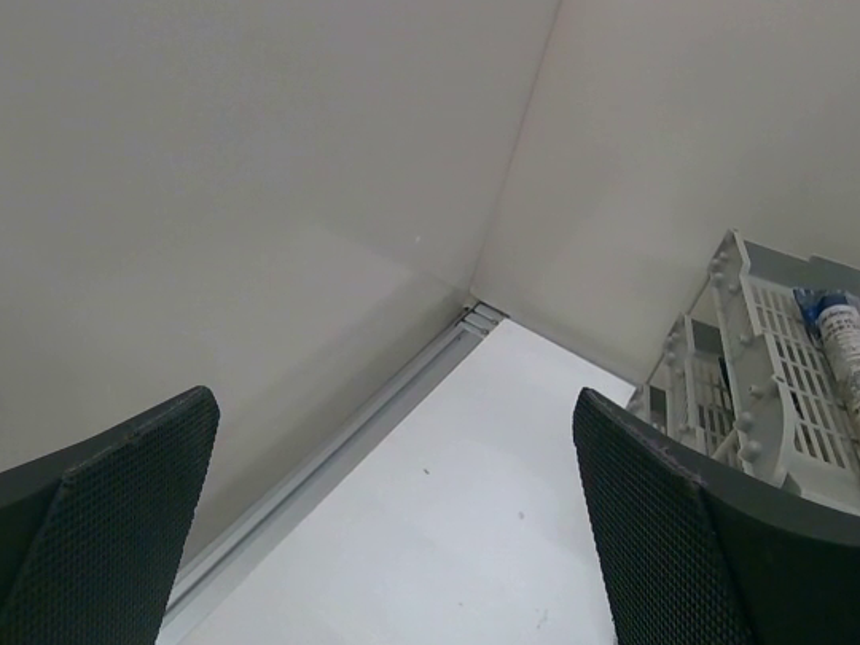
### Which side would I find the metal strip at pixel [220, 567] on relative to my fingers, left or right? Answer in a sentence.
Compared with the jaws, the metal strip at pixel [220, 567] is off to the left.

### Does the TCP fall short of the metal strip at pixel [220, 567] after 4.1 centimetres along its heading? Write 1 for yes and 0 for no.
1

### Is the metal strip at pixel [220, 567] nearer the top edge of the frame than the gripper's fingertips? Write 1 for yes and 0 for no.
0.

